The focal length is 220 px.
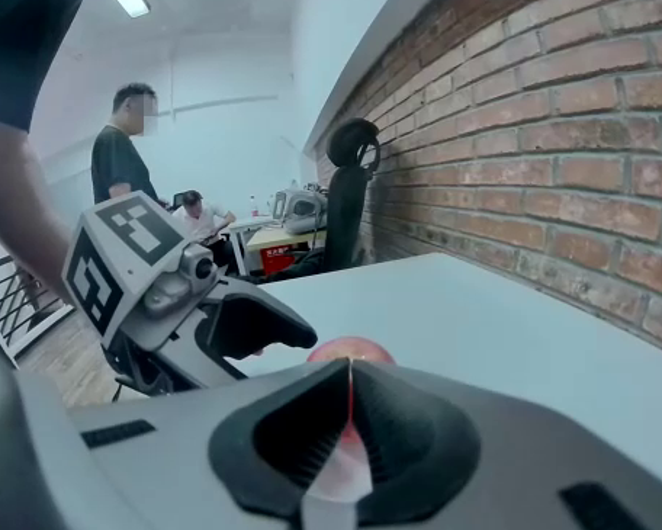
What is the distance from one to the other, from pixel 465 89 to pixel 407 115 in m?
0.262

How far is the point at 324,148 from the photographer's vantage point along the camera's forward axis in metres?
1.780

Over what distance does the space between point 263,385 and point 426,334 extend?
260mm

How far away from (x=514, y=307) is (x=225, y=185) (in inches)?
100.10

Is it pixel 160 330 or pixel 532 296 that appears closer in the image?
pixel 160 330

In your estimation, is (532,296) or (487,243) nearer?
(532,296)

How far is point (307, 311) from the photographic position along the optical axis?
38.6cm

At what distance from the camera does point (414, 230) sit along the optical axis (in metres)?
0.705

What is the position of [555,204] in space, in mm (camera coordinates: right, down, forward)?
(368, -99, 246)

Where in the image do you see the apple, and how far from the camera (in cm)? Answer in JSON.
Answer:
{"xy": [352, 350], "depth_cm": 16.5}

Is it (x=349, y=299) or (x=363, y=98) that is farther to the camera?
(x=363, y=98)

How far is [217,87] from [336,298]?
2762 millimetres

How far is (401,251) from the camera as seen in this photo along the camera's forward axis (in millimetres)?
826

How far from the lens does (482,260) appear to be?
1.432 ft

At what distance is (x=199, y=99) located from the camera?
1.869 meters

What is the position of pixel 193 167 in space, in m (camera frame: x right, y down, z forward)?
(-1.483, -1.011, 2.059)

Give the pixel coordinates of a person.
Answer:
(118, 153)

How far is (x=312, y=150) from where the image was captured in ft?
7.227

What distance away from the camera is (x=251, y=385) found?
3.29 inches
